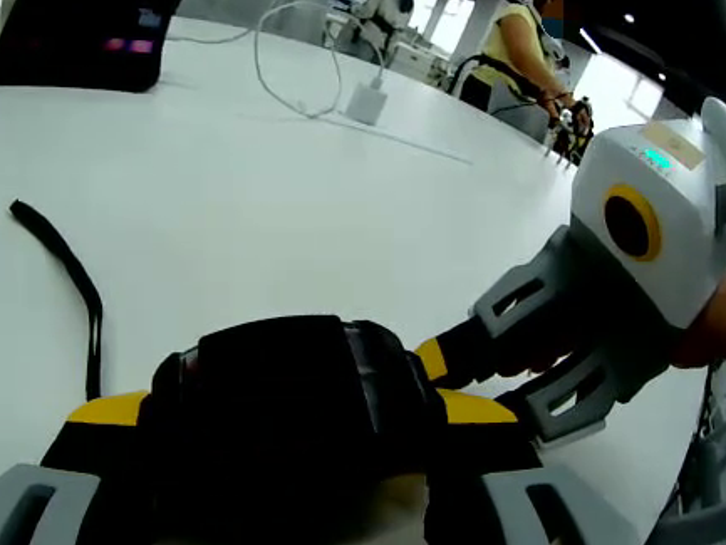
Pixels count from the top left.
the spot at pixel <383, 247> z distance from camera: 28.4 cm
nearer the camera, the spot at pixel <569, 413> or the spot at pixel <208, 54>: the spot at pixel <569, 413>
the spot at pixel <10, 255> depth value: 12.6 cm
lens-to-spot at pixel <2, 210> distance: 13.6 cm
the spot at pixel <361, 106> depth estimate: 45.1 cm
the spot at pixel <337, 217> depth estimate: 28.7 cm
